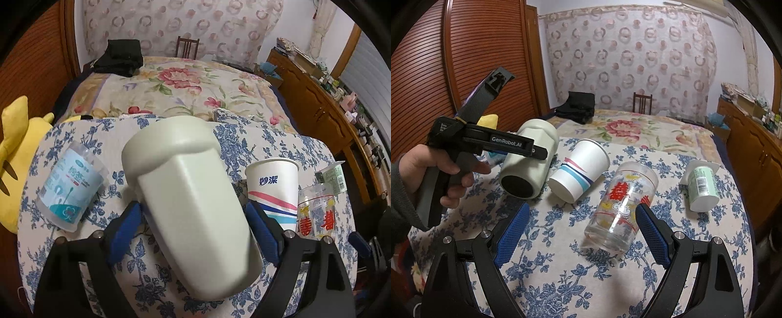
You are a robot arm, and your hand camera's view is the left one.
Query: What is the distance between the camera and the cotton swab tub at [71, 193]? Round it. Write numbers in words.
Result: Ten centimetres.
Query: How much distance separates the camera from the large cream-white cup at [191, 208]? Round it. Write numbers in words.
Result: Eight centimetres.
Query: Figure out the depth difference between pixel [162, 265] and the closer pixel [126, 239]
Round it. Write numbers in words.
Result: Four centimetres.
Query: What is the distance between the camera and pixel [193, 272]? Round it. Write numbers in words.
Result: Seven centimetres.
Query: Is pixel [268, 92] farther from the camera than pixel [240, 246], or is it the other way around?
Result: Pixel [268, 92].
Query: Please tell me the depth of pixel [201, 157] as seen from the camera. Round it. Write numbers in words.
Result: Ten centimetres.
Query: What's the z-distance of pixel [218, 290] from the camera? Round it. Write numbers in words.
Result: Seven centimetres.
